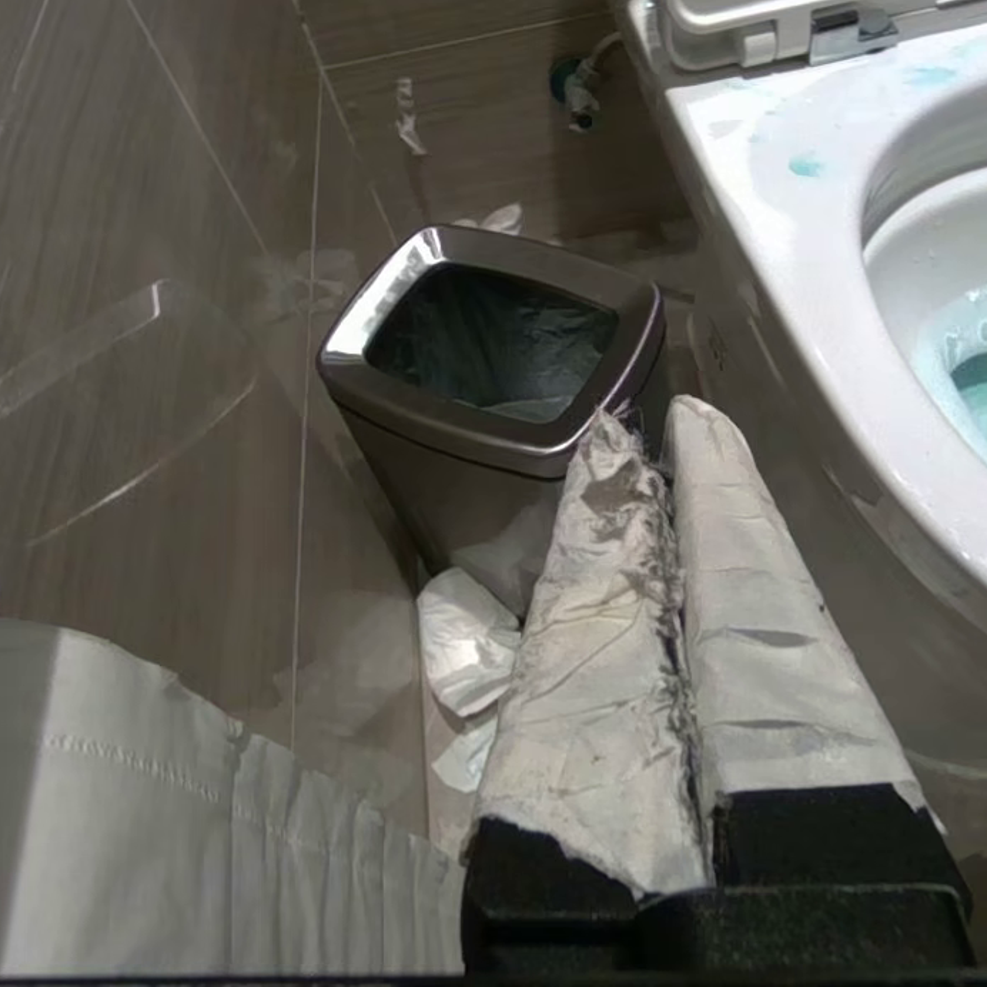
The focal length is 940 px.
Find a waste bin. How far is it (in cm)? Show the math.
Location: (492, 340)
Endpoints: (396, 513), (583, 257)
Size in pixels = √((583 − 396)² + (513 − 257)²) = 317 px
Physical size ≈ 23.9 cm
Depth = focal length × physical size ÷ size in pixels = 940 × 23.9 ÷ 317 = 70.9 cm
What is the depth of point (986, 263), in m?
0.585
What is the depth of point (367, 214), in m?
0.999
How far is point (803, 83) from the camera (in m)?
0.563
